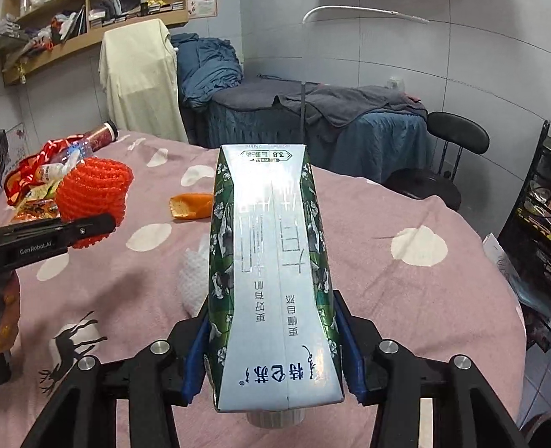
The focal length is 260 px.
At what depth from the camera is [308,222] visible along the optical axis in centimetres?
10.5

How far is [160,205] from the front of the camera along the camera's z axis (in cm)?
40.4

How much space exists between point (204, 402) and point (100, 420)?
0.154 m

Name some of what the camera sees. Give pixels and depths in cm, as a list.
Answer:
- tall milk carton (271, 274): 9.2 cm

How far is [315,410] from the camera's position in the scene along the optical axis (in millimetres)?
163

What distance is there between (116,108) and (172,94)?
35.0cm

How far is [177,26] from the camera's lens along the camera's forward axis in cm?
145.6

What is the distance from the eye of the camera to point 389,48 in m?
1.090

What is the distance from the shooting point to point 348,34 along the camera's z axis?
1276 millimetres

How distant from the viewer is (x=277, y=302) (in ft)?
0.286

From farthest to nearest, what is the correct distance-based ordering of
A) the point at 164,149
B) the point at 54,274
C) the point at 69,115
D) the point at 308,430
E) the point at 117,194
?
the point at 69,115
the point at 164,149
the point at 54,274
the point at 117,194
the point at 308,430

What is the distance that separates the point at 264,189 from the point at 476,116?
4.136 feet

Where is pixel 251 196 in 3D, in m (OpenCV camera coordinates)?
(-0.010, -0.012, 0.109)

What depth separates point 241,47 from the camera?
246.3 centimetres

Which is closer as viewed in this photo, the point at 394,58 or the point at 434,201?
the point at 434,201

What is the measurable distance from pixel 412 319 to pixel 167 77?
5.349 ft

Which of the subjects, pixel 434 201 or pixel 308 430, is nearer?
pixel 308 430

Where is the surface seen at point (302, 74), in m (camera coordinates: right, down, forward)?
(0.211, -1.190, 1.814)
